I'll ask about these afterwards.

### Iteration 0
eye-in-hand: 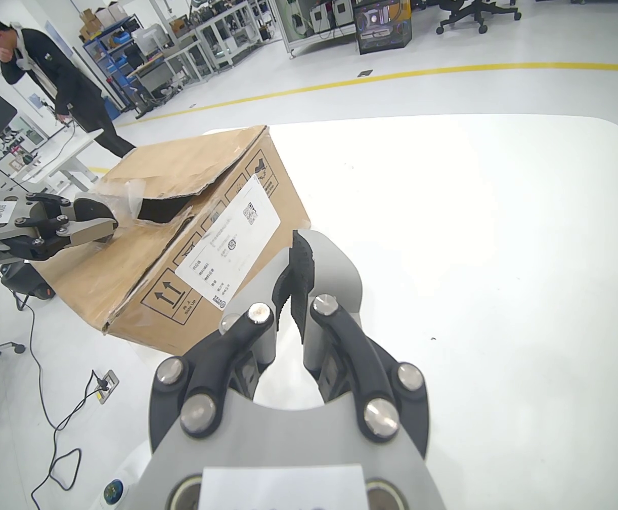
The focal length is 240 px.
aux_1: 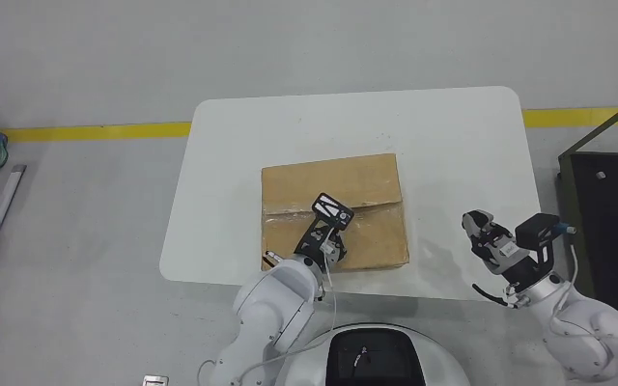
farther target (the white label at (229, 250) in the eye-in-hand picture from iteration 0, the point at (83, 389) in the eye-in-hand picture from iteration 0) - The point at (83, 389) in the eye-in-hand picture from iteration 0
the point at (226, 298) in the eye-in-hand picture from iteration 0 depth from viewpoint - 25.0 cm

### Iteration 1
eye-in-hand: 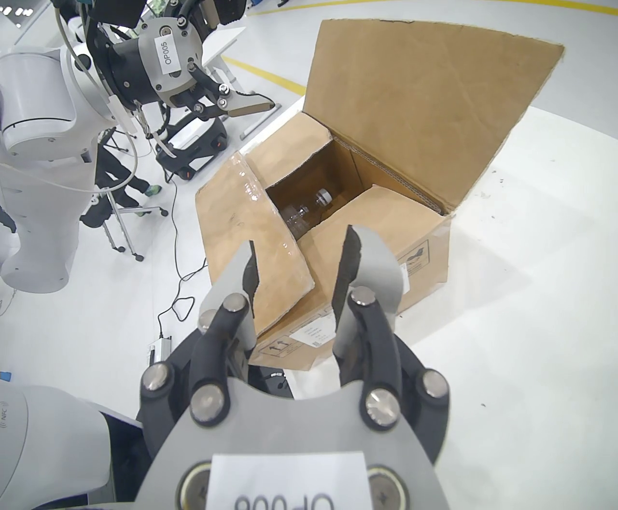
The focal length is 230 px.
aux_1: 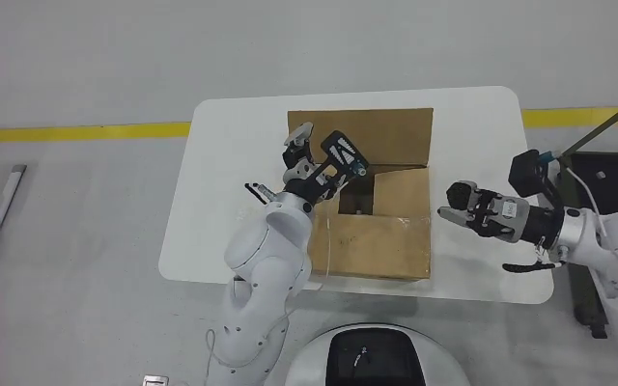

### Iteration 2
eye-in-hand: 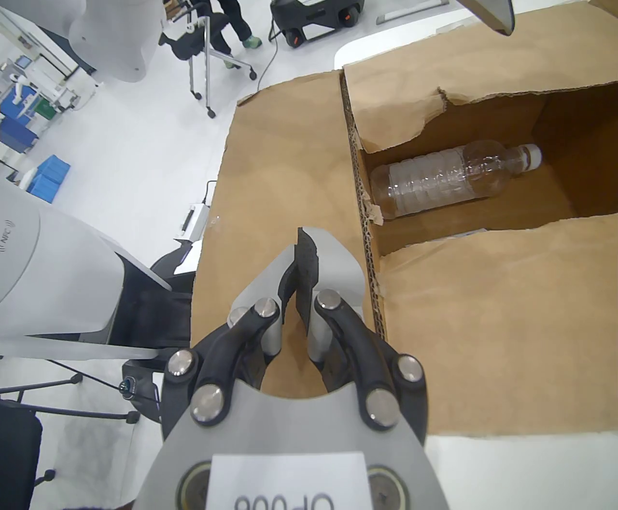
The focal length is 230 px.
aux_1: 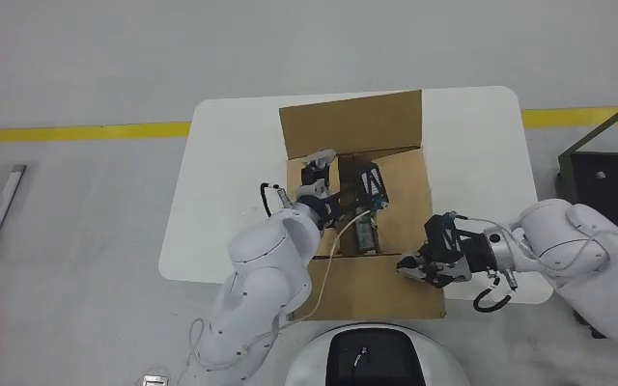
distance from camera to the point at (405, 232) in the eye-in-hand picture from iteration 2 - 29.5 cm
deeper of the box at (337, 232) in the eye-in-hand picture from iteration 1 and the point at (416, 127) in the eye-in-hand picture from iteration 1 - The box at (337, 232) in the eye-in-hand picture from iteration 1
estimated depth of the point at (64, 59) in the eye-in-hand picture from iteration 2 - 395.2 cm
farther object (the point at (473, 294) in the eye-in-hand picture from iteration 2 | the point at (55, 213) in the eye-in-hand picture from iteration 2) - The point at (55, 213) in the eye-in-hand picture from iteration 2
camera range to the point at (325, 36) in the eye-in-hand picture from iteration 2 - 169.3 cm
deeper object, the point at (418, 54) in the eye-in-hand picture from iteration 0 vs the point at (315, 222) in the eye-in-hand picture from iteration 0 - The point at (418, 54) in the eye-in-hand picture from iteration 0
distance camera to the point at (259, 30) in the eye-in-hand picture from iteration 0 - 401.5 cm
